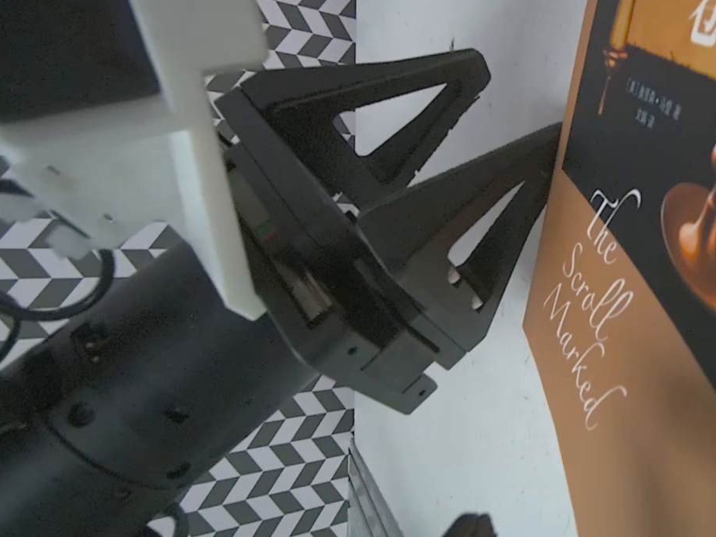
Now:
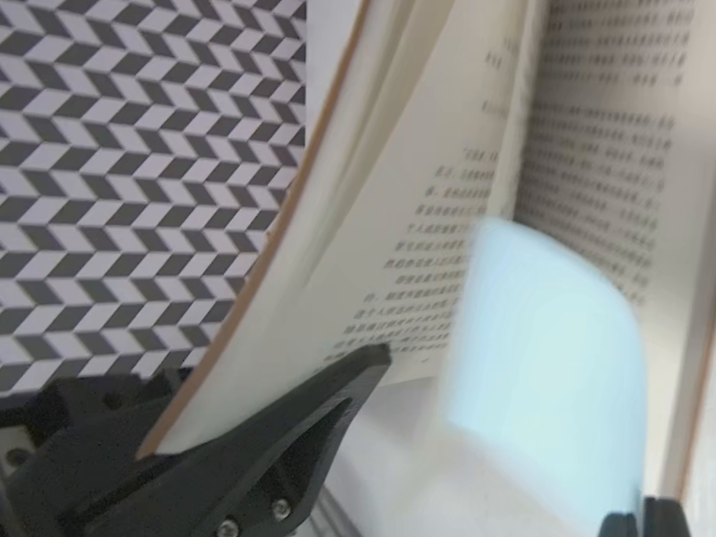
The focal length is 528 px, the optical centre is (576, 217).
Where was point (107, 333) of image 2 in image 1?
hidden
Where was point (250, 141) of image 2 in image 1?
hidden
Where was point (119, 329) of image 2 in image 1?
hidden
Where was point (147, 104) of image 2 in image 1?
hidden
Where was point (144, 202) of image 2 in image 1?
hidden
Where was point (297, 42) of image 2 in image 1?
out of view
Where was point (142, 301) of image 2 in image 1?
hidden
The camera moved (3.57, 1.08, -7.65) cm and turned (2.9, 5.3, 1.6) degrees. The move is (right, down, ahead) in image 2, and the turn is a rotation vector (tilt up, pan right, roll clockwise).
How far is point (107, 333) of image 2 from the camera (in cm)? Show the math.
In image 1: hidden, so can't triangulate
Depth ≈ 54.7 cm
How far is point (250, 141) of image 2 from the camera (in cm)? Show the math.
In image 1: hidden, so can't triangulate
Depth ≈ 62.8 cm
